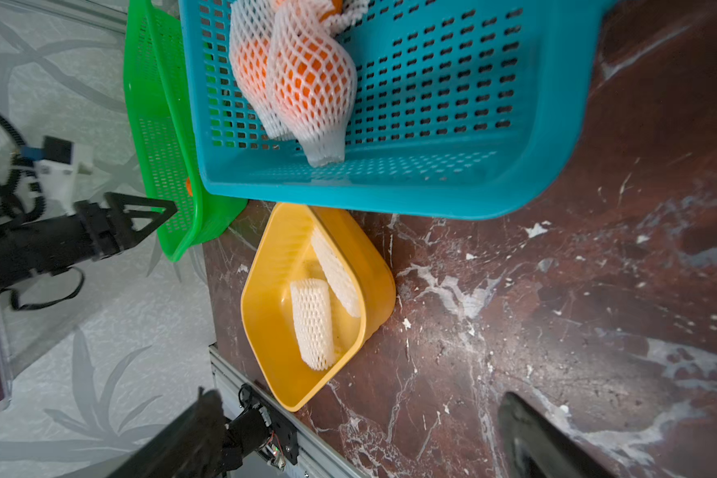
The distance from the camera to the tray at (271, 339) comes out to 40 centimetres.
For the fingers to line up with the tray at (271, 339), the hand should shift 13 centimetres left.
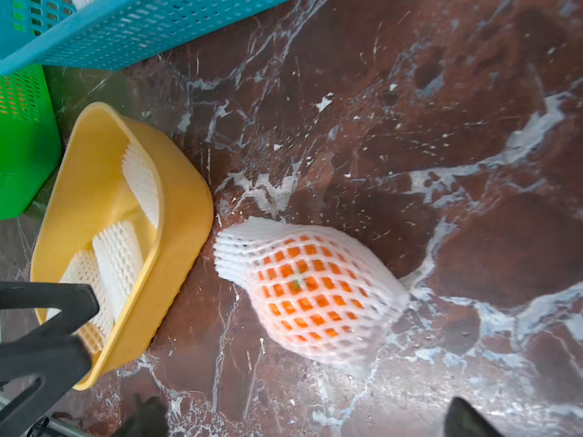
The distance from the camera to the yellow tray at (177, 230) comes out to 26 centimetres.
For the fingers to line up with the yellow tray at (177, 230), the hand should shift 10 centimetres left.
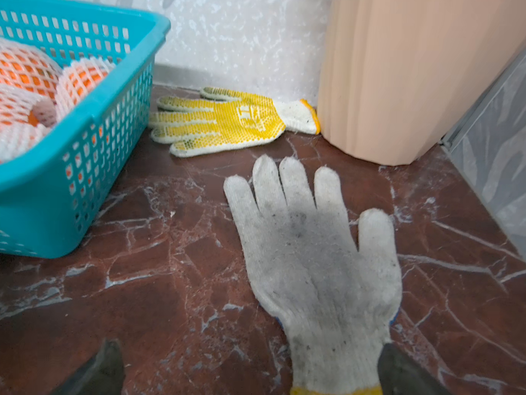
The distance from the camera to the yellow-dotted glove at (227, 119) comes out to 34 centimetres.
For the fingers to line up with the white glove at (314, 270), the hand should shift 5 centimetres right.
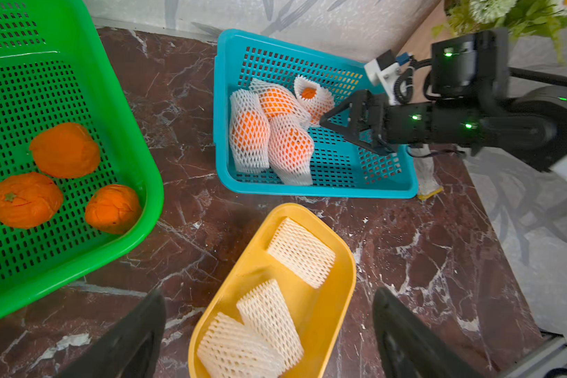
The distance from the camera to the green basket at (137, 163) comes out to 28 centimetres.
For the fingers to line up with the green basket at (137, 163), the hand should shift 16 centimetres left.
